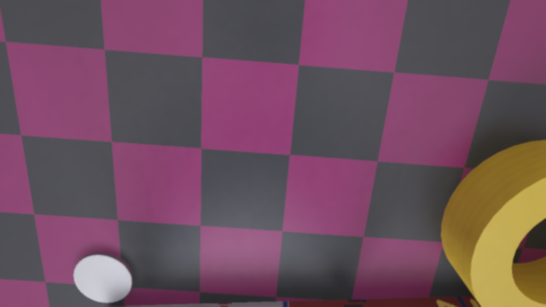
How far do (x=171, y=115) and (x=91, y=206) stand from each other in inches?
1.58

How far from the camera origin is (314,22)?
9.7 cm

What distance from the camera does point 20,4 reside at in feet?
0.31

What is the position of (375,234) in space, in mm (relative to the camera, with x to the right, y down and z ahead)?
(33, 26, 119)

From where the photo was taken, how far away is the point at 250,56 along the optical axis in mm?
100

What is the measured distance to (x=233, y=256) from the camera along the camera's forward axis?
0.399 ft

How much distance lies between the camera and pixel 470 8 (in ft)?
0.31

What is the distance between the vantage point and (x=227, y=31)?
0.320 ft

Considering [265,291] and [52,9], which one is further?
[265,291]

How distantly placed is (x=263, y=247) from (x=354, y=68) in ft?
0.20

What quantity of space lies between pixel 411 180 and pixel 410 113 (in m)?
0.02

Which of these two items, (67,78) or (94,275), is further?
(94,275)

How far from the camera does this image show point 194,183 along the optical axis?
11.3 centimetres

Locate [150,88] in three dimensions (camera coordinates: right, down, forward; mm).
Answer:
(-34, -18, 103)

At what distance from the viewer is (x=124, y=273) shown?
12.2cm

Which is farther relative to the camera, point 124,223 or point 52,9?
point 124,223

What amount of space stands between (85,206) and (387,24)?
103mm
